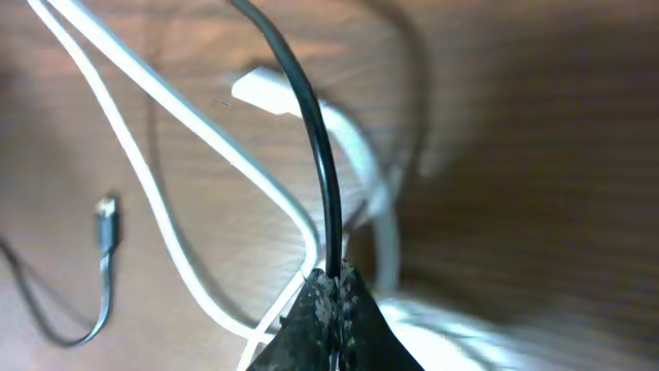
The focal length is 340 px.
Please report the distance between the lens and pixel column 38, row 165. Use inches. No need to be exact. Estimated at 7 inches.
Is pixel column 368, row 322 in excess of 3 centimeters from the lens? Yes
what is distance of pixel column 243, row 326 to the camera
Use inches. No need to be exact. Pixel column 243, row 326 sits about 5 inches away.
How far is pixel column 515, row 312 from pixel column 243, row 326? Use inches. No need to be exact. Roughly 4 inches in a straight line.
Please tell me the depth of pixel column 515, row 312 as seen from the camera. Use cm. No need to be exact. It's 9 centimeters away.
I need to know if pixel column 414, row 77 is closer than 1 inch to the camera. No
